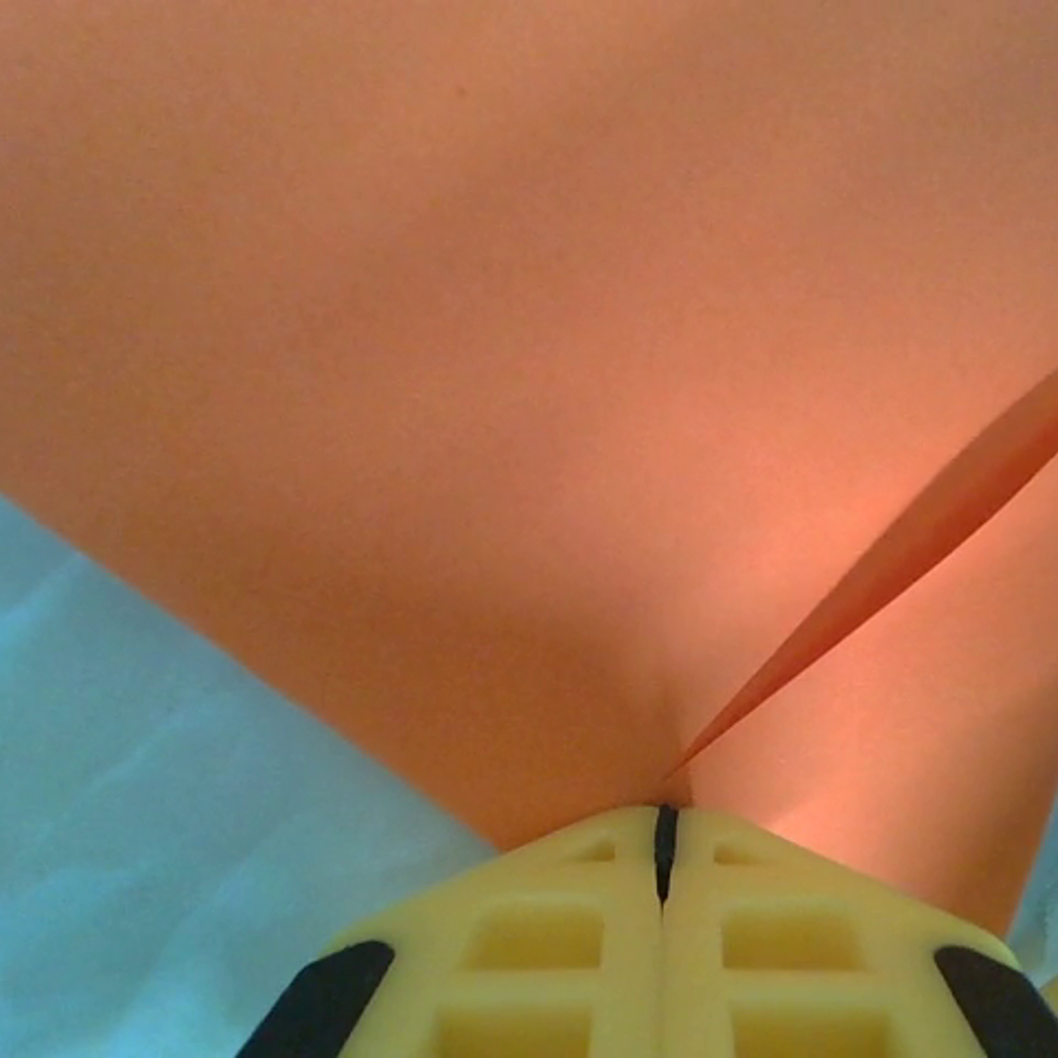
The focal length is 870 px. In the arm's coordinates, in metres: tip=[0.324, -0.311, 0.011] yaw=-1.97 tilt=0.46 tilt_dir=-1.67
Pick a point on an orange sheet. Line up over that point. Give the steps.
Orange sheet: pixel (578, 380)
Spot straight below the gripper: (661, 851)
Offset right in the picture ≈ -0.009 m
Offset up in the picture ≈ 0.052 m
Picture right, in the arm's axes = (cos(yaw), sin(yaw)) = (cos(-1.97), sin(-1.97)) = (-0.389, -0.921)
Picture up, in the arm's axes = (-sin(yaw), cos(yaw)) = (0.921, -0.389)
Move = offset right · picture right + offset up · picture up = -0.009 · (-0.389, -0.921) + 0.052 · (0.921, -0.389) = (0.051, -0.012) m
New position = tip + move = (0.324, -0.311) + (0.051, -0.012) = (0.375, -0.323) m
Length of the move = √(0.051² + (-0.012)²) = 0.052 m
Lined up to begin with (within 0.02 m)? 0.052 ≥ 0.02, so no
